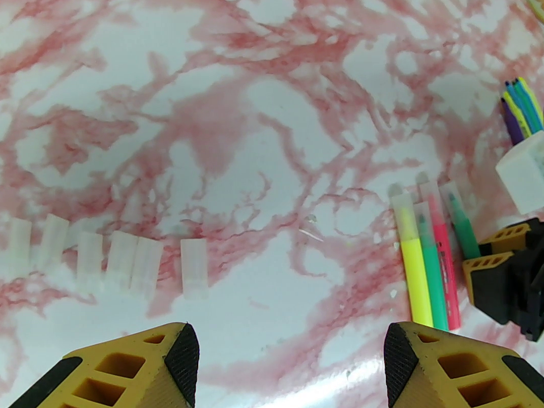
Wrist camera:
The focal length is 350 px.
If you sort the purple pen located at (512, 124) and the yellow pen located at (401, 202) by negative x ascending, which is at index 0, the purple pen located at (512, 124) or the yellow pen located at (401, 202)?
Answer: the purple pen
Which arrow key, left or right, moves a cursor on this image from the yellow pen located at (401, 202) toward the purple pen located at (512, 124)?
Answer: right
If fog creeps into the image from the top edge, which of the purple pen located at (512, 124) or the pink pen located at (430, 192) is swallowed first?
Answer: the purple pen
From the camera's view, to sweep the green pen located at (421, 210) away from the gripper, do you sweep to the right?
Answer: yes
